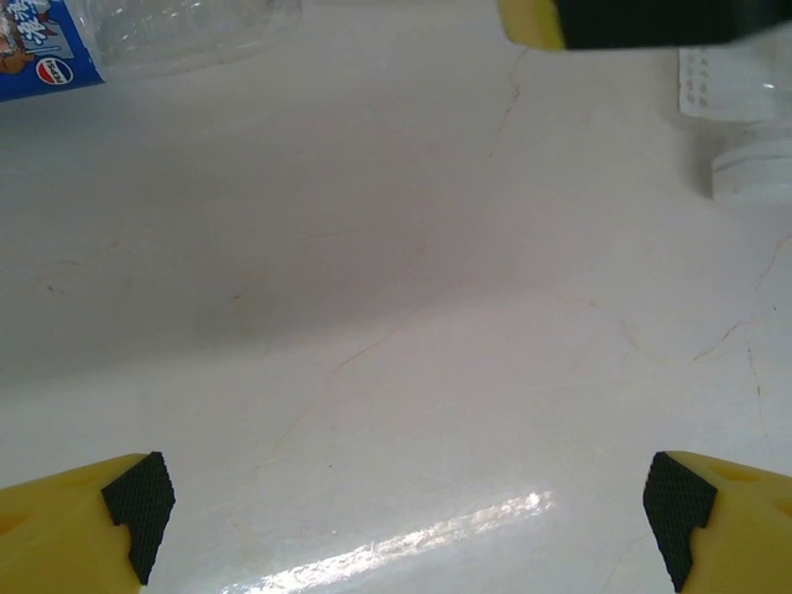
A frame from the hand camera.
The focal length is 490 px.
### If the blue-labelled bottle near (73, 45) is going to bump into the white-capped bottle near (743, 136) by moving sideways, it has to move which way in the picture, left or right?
Right

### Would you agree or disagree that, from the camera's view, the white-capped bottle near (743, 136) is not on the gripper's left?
Agree

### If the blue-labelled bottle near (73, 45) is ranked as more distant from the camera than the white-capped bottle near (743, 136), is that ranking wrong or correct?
Wrong

